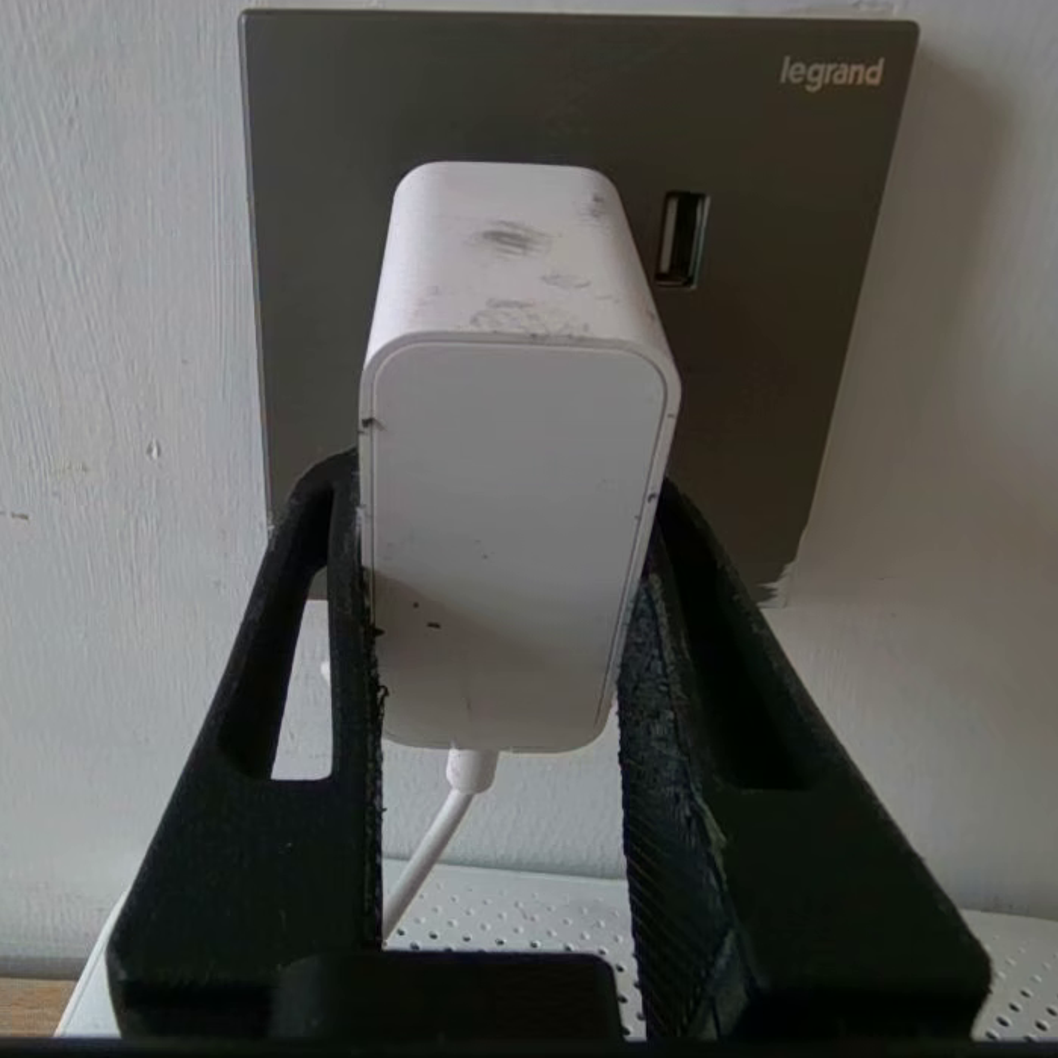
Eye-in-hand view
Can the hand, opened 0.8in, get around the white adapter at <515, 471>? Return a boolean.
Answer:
False
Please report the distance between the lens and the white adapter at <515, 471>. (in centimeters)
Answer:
Roughly 10.0cm from the viewpoint.
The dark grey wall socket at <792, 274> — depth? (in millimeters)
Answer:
Estimated at 141mm.
